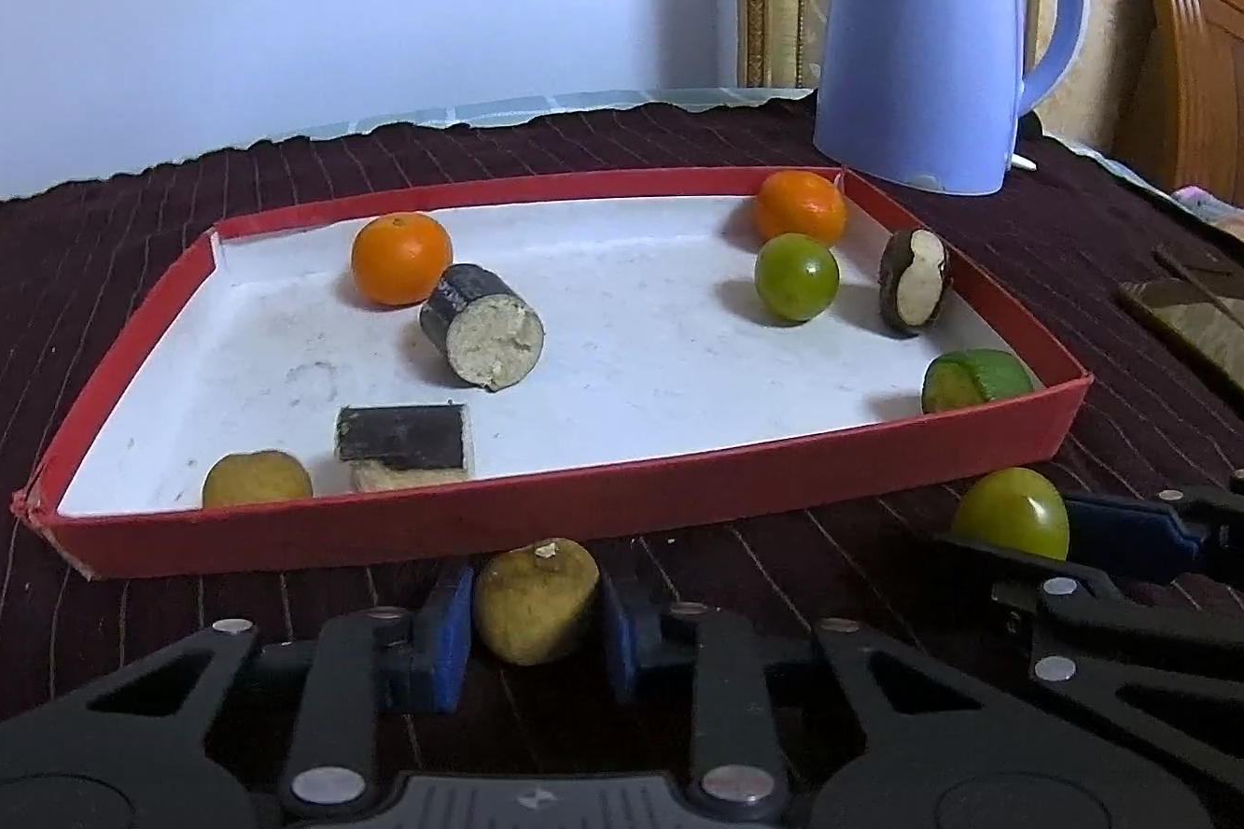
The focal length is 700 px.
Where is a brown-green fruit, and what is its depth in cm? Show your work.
Position in the image: (534, 593)
Opposite edges: (521, 548), (556, 658)
Apparent span = √((556 - 521)² + (658 - 548)²) = 115 px
Physical span ≈ 2.4 cm
Distance = focal length × physical span / apparent span = 700 × 2.4 / 115 = 14.6 cm
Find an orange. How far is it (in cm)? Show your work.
Position in the image: (399, 256)
Opposite edges: (351, 259), (452, 259)
Apparent span = 452 - 351 = 101 px
Physical span ≈ 4.0 cm
Distance = focal length × physical span / apparent span = 700 × 4.0 / 101 = 27.7 cm
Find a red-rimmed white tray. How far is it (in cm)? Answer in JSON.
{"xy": [663, 408], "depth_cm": 22.0}
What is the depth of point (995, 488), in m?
0.13
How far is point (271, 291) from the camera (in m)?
0.30
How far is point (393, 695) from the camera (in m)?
0.10
